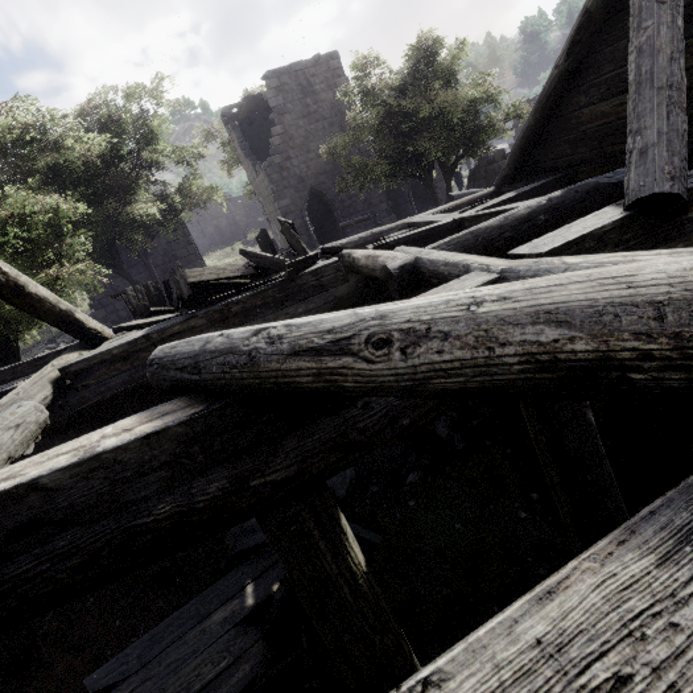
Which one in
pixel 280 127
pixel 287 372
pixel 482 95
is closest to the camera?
pixel 287 372

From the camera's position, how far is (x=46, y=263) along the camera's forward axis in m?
9.61

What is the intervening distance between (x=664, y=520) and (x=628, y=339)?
45cm

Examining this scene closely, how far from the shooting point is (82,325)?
7342 millimetres

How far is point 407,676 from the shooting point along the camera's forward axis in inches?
142

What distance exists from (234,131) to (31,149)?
13954 mm

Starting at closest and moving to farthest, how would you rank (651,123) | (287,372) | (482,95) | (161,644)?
1. (287,372)
2. (651,123)
3. (161,644)
4. (482,95)

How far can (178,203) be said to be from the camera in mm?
15478

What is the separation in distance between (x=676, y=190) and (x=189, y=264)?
21151 millimetres

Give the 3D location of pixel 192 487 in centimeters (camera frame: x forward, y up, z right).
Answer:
(278, -88, -97)

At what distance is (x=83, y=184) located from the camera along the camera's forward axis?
13.1 m

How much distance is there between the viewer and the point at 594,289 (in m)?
1.21

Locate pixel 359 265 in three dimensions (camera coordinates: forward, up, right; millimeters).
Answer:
(6302, 1225, 212)

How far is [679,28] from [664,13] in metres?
0.20

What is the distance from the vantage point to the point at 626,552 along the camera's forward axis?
2.90 ft

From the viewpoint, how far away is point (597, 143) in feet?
22.5

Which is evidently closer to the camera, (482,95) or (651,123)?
(651,123)

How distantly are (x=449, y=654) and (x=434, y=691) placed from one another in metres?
0.07

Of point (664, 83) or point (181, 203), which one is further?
point (181, 203)

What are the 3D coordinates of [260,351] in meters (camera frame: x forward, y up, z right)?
(2.32, -0.02, -0.46)

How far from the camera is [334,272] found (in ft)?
22.5

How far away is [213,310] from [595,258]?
211 inches

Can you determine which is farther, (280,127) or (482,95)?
(280,127)
